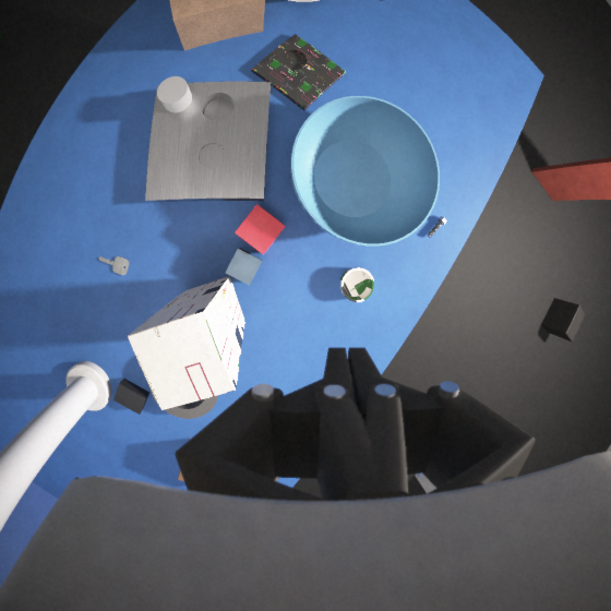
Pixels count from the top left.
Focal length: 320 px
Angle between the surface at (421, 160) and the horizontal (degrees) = 74
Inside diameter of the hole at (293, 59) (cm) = 4.2
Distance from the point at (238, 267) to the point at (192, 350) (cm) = 19.8
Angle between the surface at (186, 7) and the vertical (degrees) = 90
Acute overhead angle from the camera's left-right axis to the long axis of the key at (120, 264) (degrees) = 21
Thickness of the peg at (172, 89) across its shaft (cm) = 4.4
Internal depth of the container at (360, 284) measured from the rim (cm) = 1.9
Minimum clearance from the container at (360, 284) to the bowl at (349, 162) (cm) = 4.7
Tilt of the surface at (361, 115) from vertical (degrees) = 26
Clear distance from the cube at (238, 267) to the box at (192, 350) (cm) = 0.6
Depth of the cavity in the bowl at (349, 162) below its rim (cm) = 8.0
